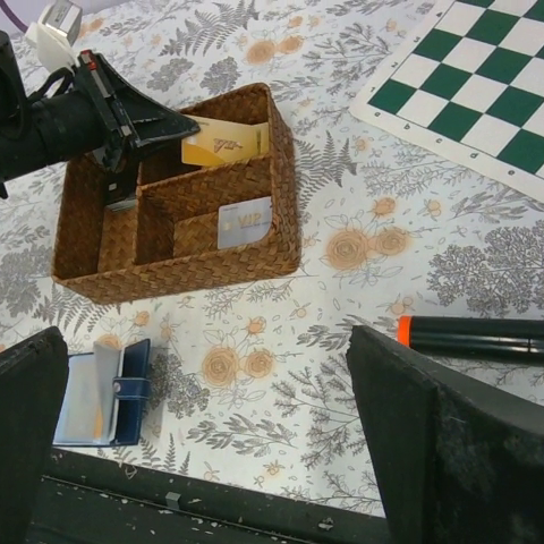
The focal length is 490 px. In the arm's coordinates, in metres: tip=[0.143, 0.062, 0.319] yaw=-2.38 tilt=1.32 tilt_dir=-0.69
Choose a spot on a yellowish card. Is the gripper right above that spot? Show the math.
Yellowish card: pixel (230, 142)
Where the gripper would land: (372, 437)
Offset right in the image ≈ -0.100 m
Offset up in the image ≈ 0.304 m
Image right, in the arm's axes = (cos(yaw), sin(yaw)) = (cos(-2.38), sin(-2.38)) = (-0.724, -0.690)
Image up, in the arm's axes = (-sin(yaw), cos(yaw)) = (0.690, -0.724)
Move = offset right · image right + offset up · image up = -0.100 · (-0.724, -0.690) + 0.304 · (0.690, -0.724) = (0.282, -0.151) m
New position = tip + move = (0.143, 0.062) + (0.282, -0.151) = (0.425, -0.089) m
Length of the move = √(0.282² + (-0.151)²) = 0.320 m
Lined up (within 0.02 m)? 0.320 ≥ 0.02, so no
